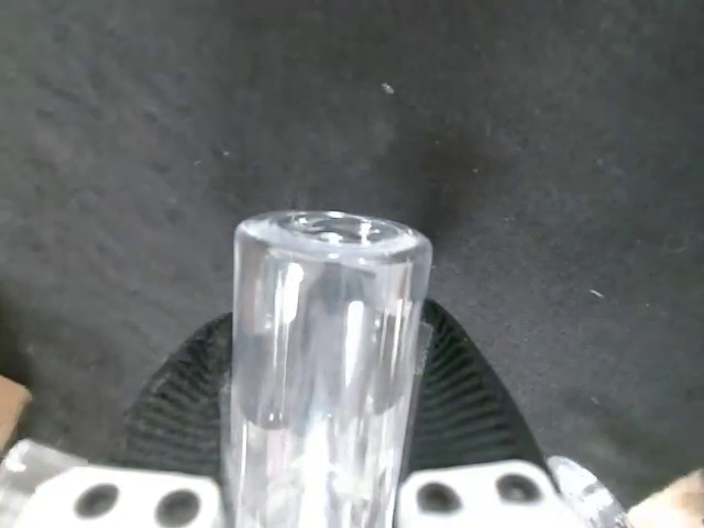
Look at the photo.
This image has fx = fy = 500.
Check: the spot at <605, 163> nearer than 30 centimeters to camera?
yep
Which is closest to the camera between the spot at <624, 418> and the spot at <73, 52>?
the spot at <73, 52>
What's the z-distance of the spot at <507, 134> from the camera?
12.0 centimeters
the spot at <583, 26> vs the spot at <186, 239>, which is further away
the spot at <186, 239>
